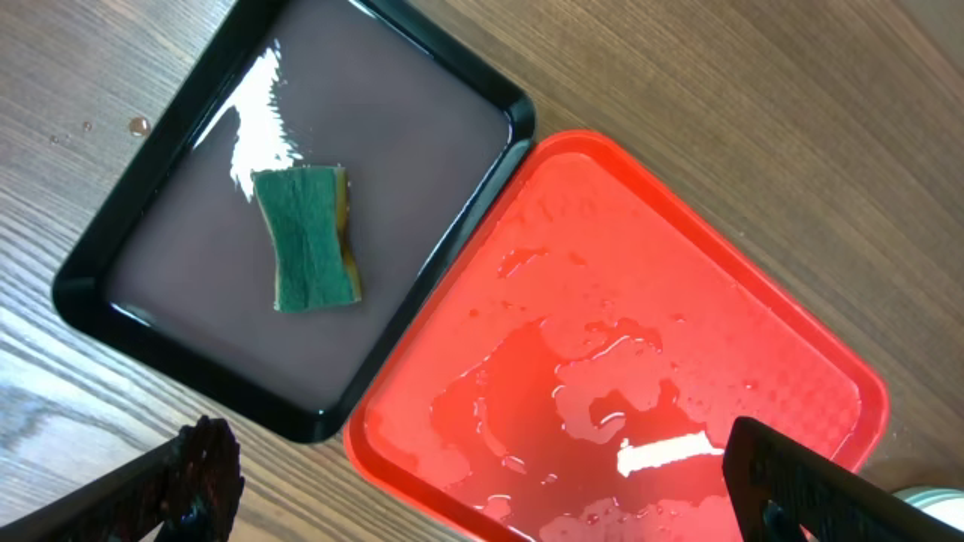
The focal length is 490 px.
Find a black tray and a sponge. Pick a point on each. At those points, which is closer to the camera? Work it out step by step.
Black tray: at (303, 423), depth ~ 33.5 cm
Sponge: at (303, 193), depth ~ 30.4 cm
Compare the depths: 30.4 < 33.5
Closer to the camera: sponge
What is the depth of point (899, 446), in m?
0.455
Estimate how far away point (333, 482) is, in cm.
35.5
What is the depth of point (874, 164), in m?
0.415
